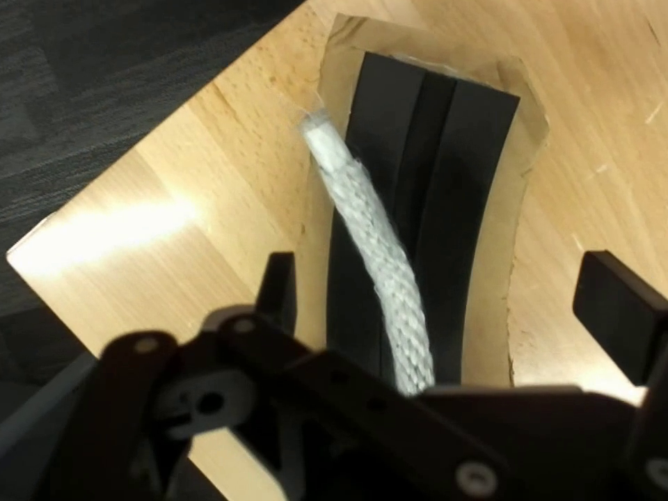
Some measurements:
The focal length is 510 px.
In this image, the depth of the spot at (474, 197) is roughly 21 cm.
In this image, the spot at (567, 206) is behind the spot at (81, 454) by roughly 19 cm.
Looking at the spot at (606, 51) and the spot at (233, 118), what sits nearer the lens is the spot at (606, 51).
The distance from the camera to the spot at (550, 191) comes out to 27 cm.
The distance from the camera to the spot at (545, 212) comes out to 27 cm.
